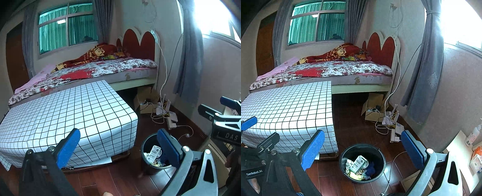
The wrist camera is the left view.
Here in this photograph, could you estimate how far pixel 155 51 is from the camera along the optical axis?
0.948 m

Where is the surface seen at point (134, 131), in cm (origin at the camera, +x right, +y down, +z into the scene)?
(7.7, 12.9, 40.3)

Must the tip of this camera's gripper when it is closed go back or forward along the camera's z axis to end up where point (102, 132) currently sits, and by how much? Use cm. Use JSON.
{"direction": "forward", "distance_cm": 19.7}

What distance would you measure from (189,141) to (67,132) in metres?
0.958

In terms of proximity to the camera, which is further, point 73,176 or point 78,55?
point 78,55

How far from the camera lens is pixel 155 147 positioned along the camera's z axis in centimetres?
48.9

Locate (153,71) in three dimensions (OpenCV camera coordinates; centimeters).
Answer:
(43.7, -38.2, 102.9)

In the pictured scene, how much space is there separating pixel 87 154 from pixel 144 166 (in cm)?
35.3

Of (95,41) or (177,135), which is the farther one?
(95,41)

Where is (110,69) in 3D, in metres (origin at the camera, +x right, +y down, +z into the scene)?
(-0.071, -0.322, 0.844)

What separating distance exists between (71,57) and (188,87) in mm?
2236

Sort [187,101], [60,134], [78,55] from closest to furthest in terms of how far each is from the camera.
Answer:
[60,134] → [187,101] → [78,55]

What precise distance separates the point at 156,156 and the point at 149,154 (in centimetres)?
5.9

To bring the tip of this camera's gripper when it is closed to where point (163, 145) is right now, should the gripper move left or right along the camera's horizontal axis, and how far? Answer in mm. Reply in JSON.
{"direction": "right", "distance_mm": 53}

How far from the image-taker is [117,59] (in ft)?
4.483

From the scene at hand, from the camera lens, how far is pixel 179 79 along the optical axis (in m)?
0.664

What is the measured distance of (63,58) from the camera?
1.690 m

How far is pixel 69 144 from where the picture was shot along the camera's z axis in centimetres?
8.5

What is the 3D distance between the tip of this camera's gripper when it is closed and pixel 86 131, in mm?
231

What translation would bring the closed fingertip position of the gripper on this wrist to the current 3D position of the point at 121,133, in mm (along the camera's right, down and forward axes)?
(16, 96, 247)

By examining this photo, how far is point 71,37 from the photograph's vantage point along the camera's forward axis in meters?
1.592

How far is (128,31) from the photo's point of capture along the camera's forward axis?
1.293 m

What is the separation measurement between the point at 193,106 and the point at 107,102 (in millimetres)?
690

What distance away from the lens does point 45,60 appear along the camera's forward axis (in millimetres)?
1503

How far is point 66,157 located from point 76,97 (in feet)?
1.748

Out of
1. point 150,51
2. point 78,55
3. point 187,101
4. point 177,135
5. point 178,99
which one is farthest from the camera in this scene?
point 78,55

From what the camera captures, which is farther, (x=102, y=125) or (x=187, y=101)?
(x=187, y=101)
